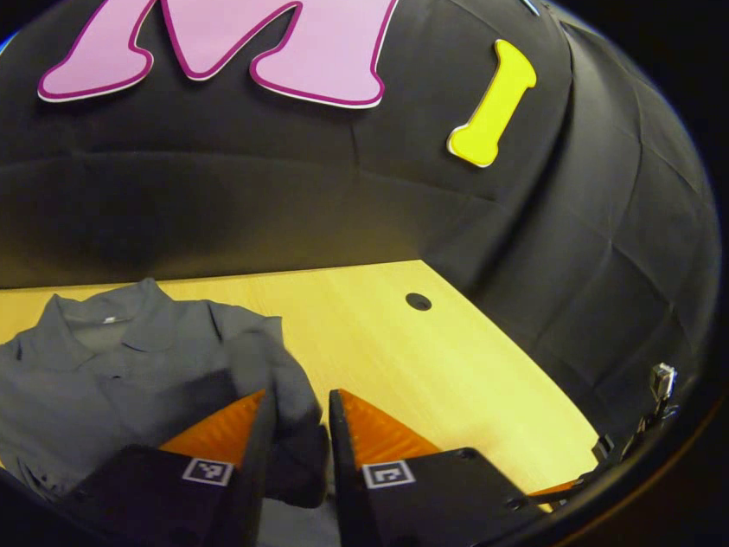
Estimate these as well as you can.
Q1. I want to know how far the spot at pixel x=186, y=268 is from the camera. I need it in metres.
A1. Roughly 0.341 metres.

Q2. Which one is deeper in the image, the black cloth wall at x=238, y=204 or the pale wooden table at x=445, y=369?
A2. The pale wooden table is further away.

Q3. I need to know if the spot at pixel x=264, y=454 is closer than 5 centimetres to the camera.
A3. No.

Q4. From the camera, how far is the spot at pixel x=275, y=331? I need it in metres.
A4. Somewhere near 0.329 metres.

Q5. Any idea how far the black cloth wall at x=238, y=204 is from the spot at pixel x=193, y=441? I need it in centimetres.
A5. Roughly 29.6 centimetres in a straight line.

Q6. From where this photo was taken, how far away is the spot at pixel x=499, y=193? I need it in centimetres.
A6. It's about 51.3 centimetres away.

